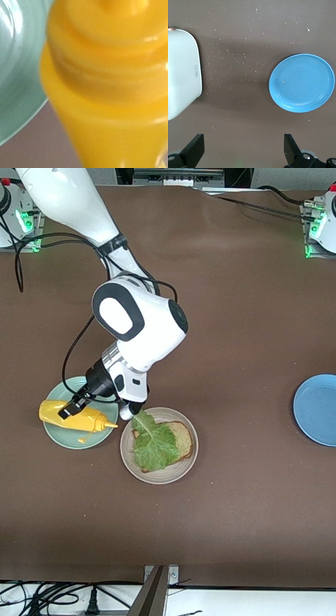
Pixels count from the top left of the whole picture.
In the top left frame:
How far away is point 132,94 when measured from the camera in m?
0.09

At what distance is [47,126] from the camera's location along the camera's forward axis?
1.256 ft

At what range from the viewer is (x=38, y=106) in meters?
0.31

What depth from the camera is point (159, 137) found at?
10.0 cm

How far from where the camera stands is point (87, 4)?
8.8 centimetres

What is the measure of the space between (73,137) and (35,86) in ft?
0.68

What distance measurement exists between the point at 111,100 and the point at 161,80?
1.4cm

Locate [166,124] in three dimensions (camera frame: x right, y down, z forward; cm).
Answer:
(2.3, 1.2, 9.5)

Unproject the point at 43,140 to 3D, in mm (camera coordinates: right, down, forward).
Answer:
(-41, 61, 394)

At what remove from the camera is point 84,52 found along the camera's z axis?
85 mm

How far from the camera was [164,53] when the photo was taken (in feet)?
0.28

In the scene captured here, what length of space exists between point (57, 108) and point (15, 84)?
0.21 m

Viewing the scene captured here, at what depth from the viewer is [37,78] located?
307 millimetres

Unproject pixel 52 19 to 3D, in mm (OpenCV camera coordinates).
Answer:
(-8, -17, 91)

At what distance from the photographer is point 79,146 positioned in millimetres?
106

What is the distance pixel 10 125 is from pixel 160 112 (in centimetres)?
23.8
